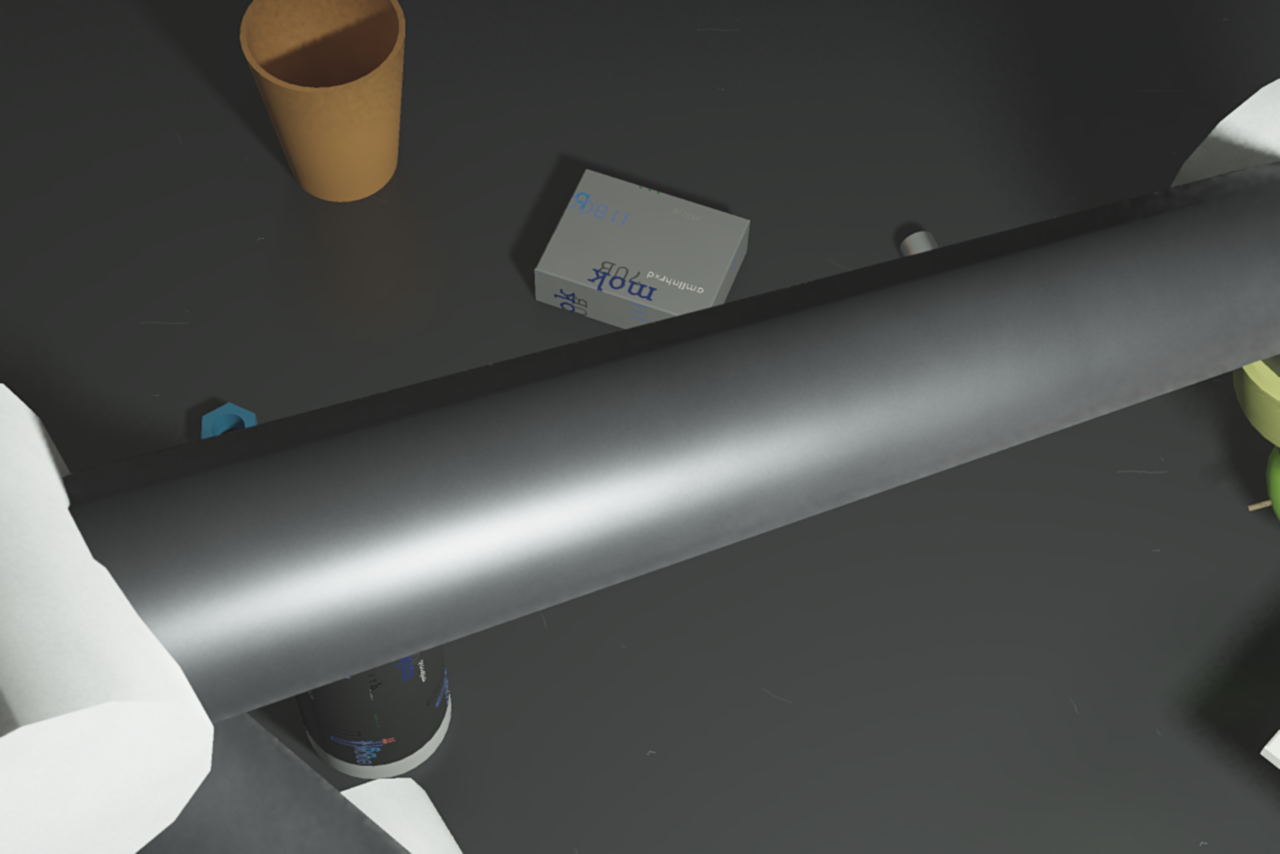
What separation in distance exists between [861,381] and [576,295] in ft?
1.79

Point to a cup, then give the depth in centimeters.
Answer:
[336,121], 103.1 centimeters

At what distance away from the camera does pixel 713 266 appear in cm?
104.7

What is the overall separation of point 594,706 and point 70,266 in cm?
36.9

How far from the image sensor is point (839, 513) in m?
1.01

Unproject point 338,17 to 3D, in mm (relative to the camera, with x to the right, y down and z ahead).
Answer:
(-156, -212, 1070)

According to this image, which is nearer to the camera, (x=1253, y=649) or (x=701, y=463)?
(x=701, y=463)

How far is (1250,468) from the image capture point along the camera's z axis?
1023 mm

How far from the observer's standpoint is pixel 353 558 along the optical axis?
16.96 inches

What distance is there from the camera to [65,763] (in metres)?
0.38

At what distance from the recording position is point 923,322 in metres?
0.53

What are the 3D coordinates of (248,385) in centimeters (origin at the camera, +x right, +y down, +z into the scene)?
(-19.7, -2.1, 103.8)

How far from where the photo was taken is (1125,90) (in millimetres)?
1150

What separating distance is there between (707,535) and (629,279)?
55.5 cm

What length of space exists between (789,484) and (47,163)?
28.27 inches

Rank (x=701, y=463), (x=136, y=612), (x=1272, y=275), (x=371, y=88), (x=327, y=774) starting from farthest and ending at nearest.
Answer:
(x=371, y=88)
(x=327, y=774)
(x=1272, y=275)
(x=701, y=463)
(x=136, y=612)

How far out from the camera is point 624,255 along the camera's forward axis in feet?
3.44

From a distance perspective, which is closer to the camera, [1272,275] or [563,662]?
[1272,275]
